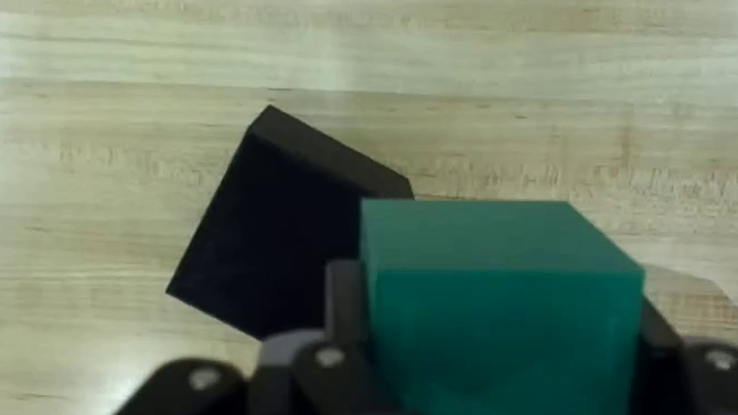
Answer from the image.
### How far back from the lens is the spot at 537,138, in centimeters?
33.4 centimeters.

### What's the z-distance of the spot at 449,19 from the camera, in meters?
0.323 meters.

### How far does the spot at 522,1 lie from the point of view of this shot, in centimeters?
32.2 centimeters.

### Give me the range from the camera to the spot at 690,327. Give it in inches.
13.9 inches.

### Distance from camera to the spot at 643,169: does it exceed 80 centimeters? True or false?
False.

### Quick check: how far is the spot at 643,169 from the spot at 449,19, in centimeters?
10.1 centimeters.

